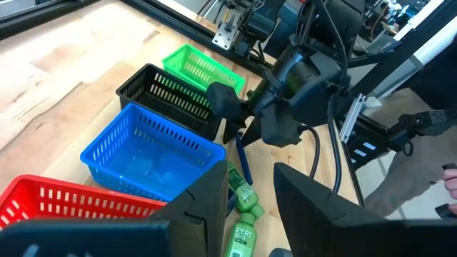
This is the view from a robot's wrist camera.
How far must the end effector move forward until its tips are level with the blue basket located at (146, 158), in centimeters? Looks like 20.6 cm.
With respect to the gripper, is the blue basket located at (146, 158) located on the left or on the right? Left, I think.
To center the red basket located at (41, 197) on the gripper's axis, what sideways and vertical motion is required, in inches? In the gripper's own frame, pointing the fingers straight at the red basket located at (41, 197) calls for a shift of 7.6 in to the left and 3.2 in down.
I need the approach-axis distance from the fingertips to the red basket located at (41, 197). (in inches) It's 3.5 in.
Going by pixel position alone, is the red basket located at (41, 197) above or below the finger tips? In the photo, the red basket located at (41, 197) is below the finger tips.
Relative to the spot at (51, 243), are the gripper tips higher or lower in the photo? The gripper tips are higher in the photo.
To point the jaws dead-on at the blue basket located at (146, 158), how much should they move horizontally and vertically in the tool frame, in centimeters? It's 13.3 cm to the left and 9.7 cm down in the gripper's frame.
